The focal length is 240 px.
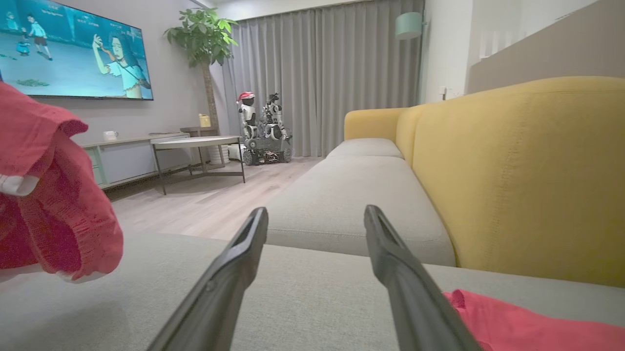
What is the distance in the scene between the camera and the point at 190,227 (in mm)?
1457

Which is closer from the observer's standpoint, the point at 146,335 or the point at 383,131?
the point at 146,335

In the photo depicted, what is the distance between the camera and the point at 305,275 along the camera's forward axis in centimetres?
37.3

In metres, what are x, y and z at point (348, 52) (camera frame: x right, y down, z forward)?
(0.501, -2.002, 3.360)

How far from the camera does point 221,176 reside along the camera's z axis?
280.2cm

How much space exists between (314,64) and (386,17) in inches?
43.66

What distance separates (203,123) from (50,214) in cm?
320.4

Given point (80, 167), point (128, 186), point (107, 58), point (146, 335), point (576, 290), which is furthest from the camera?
point (128, 186)

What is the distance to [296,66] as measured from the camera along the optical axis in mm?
3586

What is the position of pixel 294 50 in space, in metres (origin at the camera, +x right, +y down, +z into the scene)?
(-0.279, -2.133, 3.533)

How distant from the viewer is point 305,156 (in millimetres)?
3928

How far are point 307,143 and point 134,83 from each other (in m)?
2.311

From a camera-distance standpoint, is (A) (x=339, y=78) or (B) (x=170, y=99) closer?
(B) (x=170, y=99)

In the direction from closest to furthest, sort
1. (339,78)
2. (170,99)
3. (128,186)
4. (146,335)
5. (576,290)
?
(146,335), (576,290), (128,186), (170,99), (339,78)

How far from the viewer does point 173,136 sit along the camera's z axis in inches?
102.92

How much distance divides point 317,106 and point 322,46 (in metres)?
0.818

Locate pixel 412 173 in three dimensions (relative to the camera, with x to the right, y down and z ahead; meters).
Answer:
(0.474, -0.105, 1.151)

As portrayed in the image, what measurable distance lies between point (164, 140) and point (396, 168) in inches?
91.10

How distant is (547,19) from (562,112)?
49.92 inches

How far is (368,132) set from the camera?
275.2 cm

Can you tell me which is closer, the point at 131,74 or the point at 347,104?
the point at 131,74

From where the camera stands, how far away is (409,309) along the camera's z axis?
0.064m

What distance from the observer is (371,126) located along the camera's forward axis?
8.922 feet
